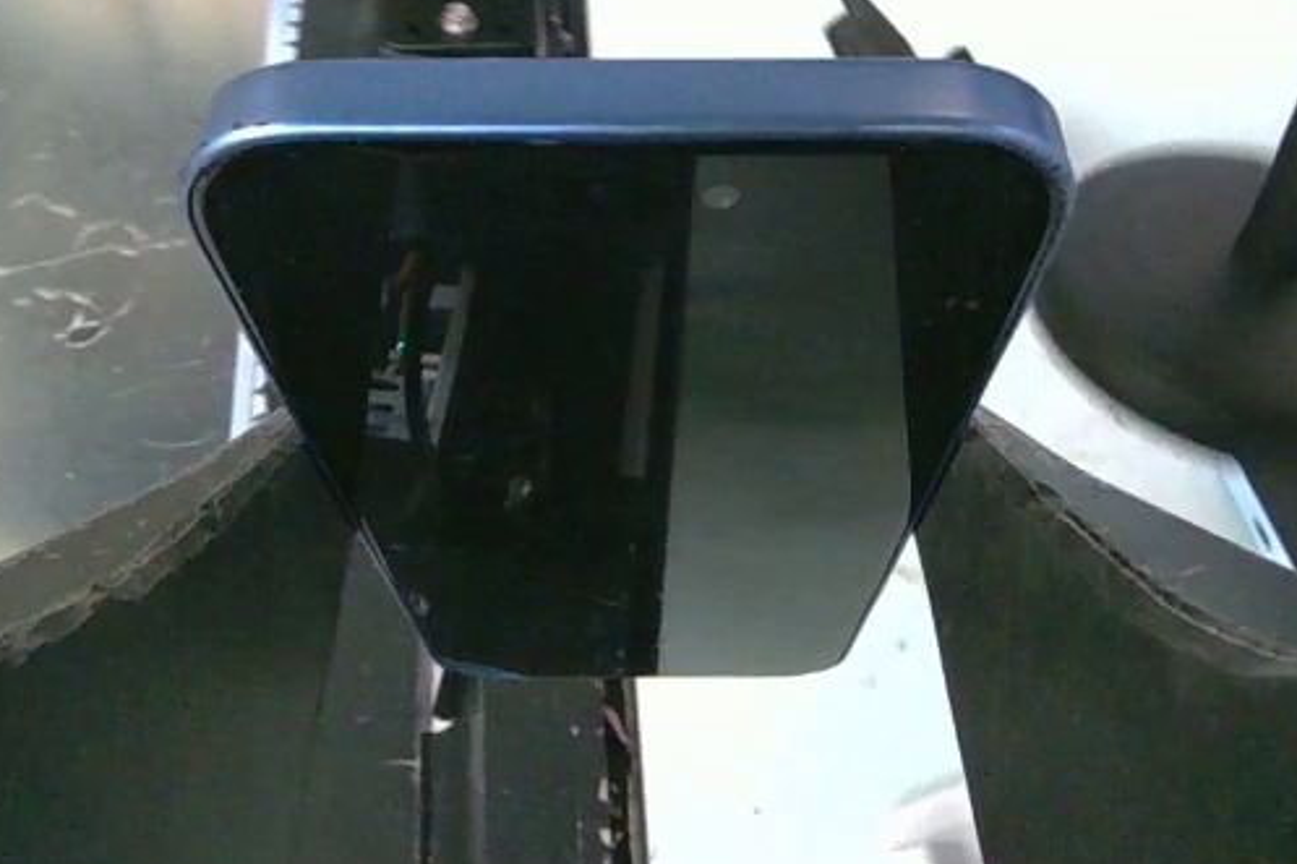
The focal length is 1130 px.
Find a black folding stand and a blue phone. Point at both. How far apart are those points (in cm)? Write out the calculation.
Black folding stand: pixel (1277, 317), depth ≈ 27.7 cm
Blue phone: pixel (625, 285), depth ≈ 9.7 cm
Gap in the image plane ≈ 16.0 cm
Depth gap = 27.7 − 9.7 = 18.0 cm
Straight-line distance = √(gap in the image plane² + depth gap²) = √(16.0² + 18.0²) = 24.1 cm
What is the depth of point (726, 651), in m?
0.167
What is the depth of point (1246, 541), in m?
0.419
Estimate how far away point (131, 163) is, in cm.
45.9
